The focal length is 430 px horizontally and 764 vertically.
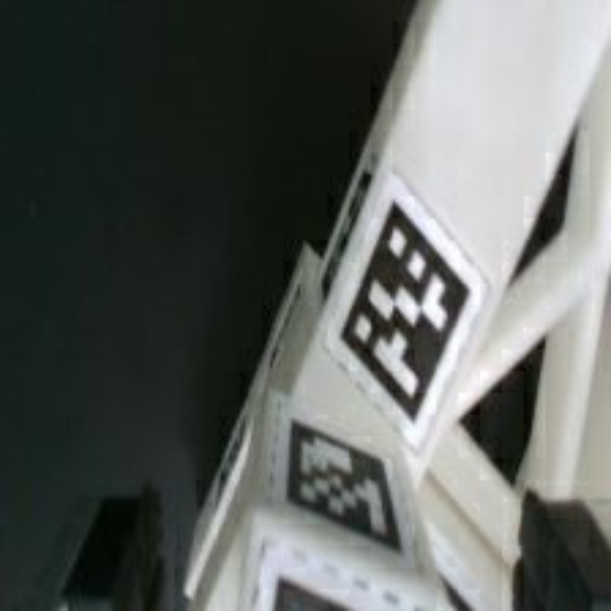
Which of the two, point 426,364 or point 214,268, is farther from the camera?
point 214,268

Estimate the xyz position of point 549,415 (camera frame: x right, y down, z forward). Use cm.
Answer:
(5.9, 1.6, 10.7)

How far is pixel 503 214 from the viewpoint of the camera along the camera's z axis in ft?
0.280

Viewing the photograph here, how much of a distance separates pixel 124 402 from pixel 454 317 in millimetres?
158

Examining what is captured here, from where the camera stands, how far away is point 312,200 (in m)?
0.184

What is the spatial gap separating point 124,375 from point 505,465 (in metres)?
0.176

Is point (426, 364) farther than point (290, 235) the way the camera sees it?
No

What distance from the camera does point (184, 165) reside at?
182 mm

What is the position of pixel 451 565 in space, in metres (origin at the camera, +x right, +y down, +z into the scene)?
(0.033, 0.035, 0.100)

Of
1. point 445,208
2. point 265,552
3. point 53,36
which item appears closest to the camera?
point 265,552

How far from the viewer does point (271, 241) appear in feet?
0.612

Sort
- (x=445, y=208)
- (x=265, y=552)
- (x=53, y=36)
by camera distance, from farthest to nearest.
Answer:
(x=53, y=36)
(x=445, y=208)
(x=265, y=552)

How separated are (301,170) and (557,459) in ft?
0.373

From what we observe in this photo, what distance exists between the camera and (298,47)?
17.6cm

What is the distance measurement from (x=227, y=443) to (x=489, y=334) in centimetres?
13.2

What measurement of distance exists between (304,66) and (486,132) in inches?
4.20

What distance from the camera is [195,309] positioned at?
0.190m

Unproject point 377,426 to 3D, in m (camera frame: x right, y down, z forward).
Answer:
(0.014, 0.015, 0.091)

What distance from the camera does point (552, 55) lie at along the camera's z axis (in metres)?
0.081

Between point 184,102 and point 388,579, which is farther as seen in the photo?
point 184,102

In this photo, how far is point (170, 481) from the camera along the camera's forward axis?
0.201 meters

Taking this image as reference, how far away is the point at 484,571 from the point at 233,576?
2.33 inches

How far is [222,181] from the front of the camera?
183mm
